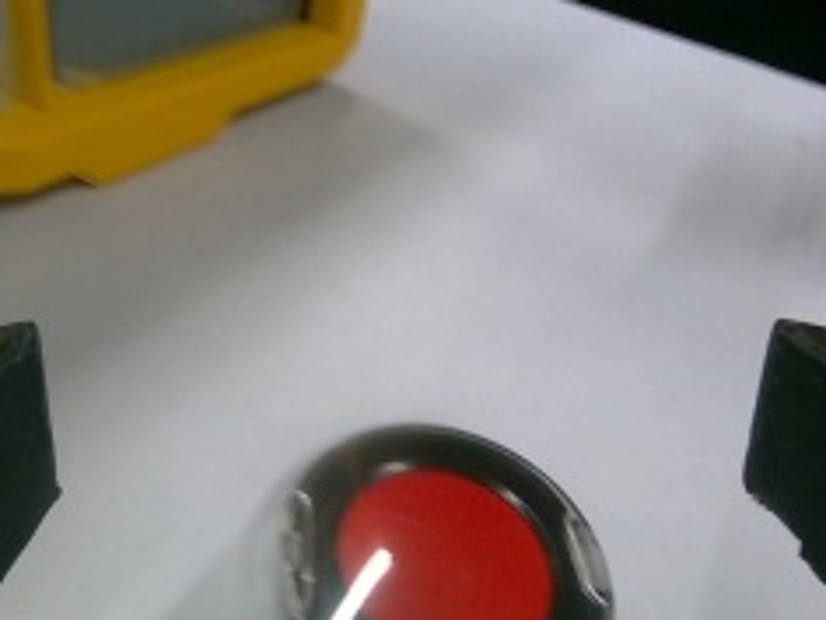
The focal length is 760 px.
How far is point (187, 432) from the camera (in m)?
0.165
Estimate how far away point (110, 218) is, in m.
0.217
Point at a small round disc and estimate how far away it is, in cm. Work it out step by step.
Location: (446, 572)
Edges: (288, 576), (607, 576)
Size in the image = 607 − 288 = 319 px
True size ≈ 6.2 cm
Distance = focal length × true size / size in the image = 760 × 6.2 / 319 = 14.8 cm
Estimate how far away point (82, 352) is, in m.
0.177
